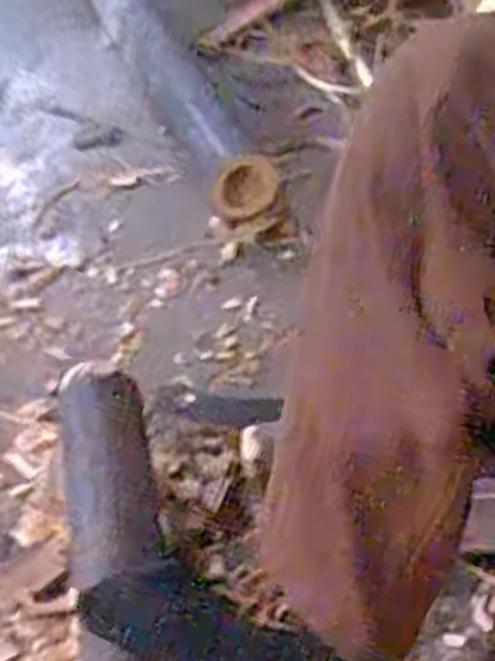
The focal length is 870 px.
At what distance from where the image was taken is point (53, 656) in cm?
66.1

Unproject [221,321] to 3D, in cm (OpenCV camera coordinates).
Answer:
(-2.5, -0.8, 88.6)

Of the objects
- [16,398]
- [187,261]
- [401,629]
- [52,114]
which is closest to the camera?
[401,629]

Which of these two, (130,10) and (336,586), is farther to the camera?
(130,10)

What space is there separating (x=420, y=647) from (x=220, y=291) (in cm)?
42.6

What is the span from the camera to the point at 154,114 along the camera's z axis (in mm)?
1111

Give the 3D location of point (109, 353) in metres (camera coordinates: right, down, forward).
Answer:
(-0.138, 0.025, 0.885)

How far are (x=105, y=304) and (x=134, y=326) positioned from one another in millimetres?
51

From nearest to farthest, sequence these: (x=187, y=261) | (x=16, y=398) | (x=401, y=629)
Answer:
(x=401, y=629)
(x=16, y=398)
(x=187, y=261)

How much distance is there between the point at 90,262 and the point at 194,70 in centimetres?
31.6

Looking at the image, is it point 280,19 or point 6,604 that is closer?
point 6,604

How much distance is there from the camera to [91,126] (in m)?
1.122

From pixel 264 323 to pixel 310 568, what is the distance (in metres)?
0.284

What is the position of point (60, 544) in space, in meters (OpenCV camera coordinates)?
(-0.159, 0.181, 0.728)

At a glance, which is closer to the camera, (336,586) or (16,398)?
(336,586)

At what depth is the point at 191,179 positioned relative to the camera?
3.389ft

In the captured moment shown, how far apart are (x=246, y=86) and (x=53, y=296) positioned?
372 mm

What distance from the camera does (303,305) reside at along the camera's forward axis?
2.944 ft

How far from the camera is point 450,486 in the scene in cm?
66.5

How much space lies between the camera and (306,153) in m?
1.036

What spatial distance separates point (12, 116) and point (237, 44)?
29.8cm

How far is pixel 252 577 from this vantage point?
2.254ft

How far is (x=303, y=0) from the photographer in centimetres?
122.4
